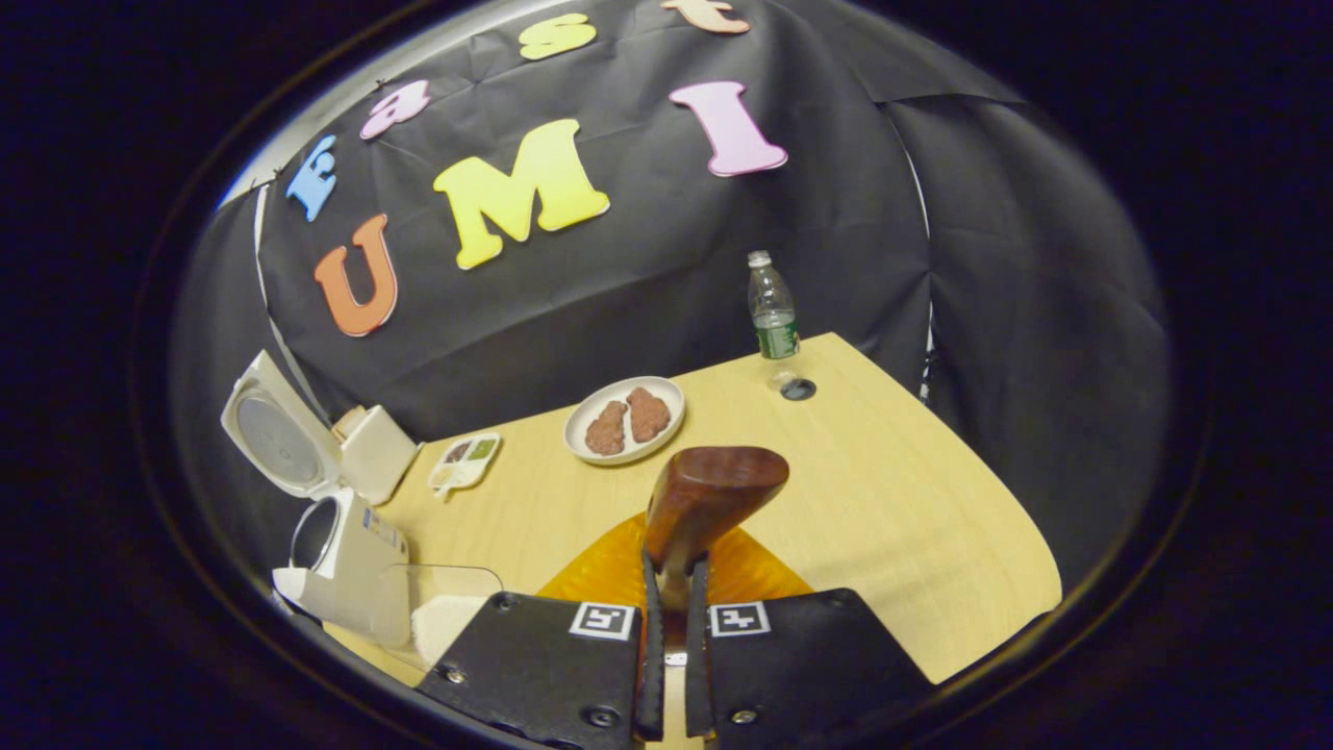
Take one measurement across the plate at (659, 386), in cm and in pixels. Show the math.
True span ≈ 20.1 cm
Edges: (566, 442), (683, 399)
Span in the image = √((683 − 566)² + (442 − 399)²) = 125 px
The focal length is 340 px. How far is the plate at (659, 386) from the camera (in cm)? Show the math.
Depth = focal length × true span ÷ span in the image = 340 × 20.1 ÷ 125 = 54.7 cm
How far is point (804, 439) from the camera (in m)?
0.385
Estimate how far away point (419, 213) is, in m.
0.508
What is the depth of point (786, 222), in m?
0.594
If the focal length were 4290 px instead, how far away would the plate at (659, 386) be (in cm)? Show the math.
Depth = focal length × true span ÷ span in the image = 4290 × 20.1 ÷ 125 = 689.8 cm
